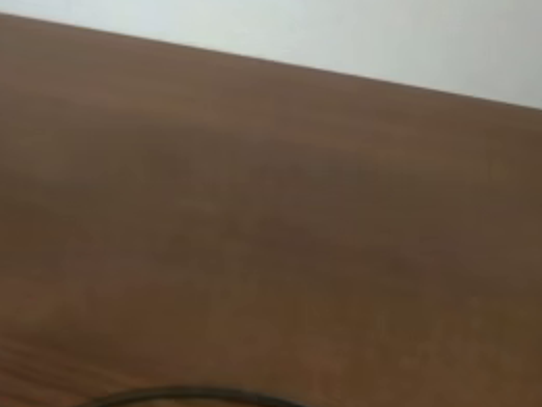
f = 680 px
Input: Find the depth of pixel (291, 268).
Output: 39.0 centimeters.
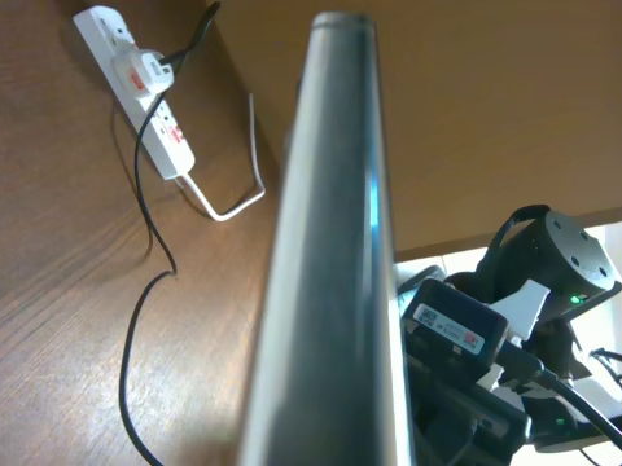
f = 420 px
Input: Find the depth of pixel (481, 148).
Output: 83.4 centimeters.
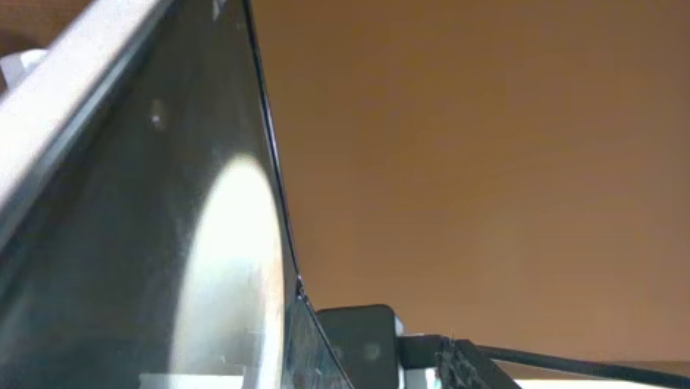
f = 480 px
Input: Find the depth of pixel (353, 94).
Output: 77.0 centimeters.
